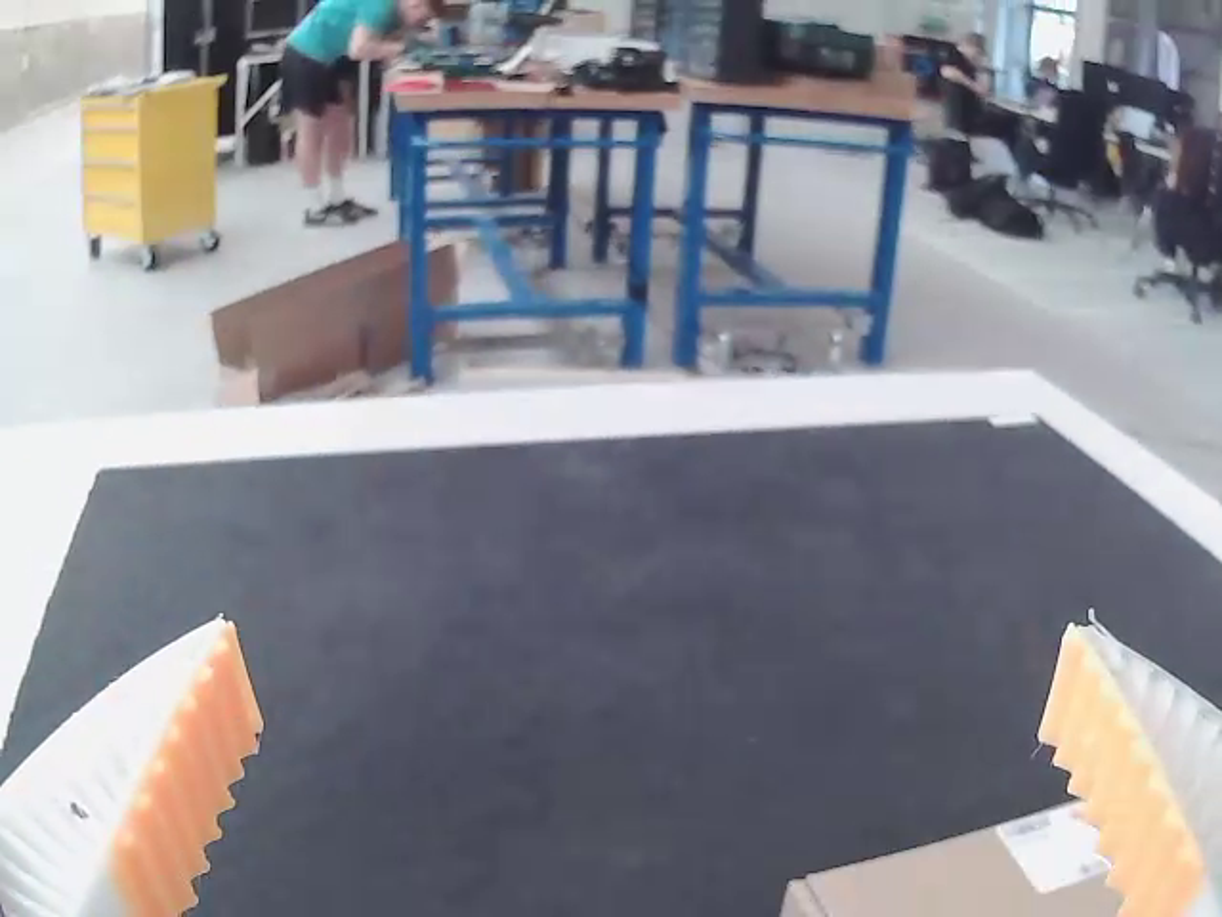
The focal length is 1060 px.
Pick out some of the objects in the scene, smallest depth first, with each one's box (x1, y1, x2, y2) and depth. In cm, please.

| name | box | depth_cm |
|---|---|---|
| brown cardboard box | [212, 241, 458, 405] | 304.0 |
| black case | [766, 19, 876, 80] | 322.3 |
| blue metal workbench | [674, 73, 915, 369] | 337.3 |
| yellow tool cabinet | [82, 76, 225, 269] | 440.9 |
| blue metal workbench | [390, 90, 676, 382] | 592.7 |
| black computer monitor | [1083, 61, 1172, 120] | 630.8 |
| black office chair | [1117, 132, 1165, 250] | 636.8 |
| black bag | [945, 176, 1044, 239] | 664.1 |
| black office chair | [1027, 90, 1107, 229] | 670.5 |
| black bag | [928, 138, 972, 191] | 697.3 |

